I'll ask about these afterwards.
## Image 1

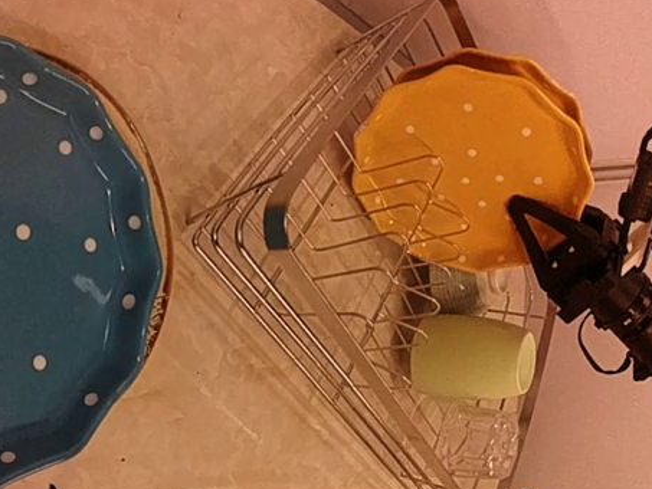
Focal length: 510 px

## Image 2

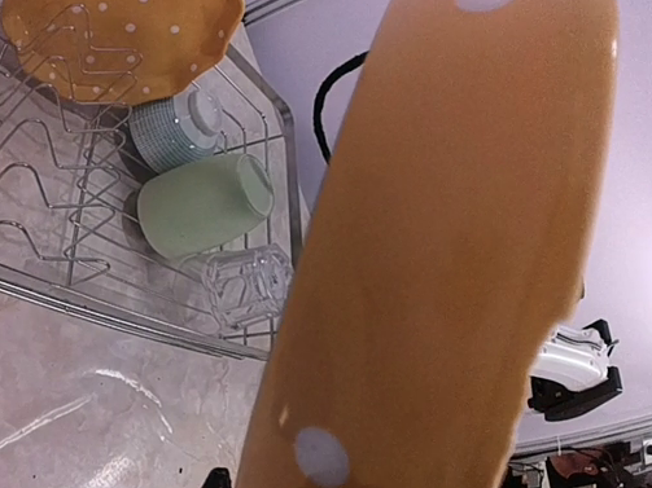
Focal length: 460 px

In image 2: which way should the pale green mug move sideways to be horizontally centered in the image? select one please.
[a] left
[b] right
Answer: [b]
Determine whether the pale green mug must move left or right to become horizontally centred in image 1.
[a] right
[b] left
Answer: [b]
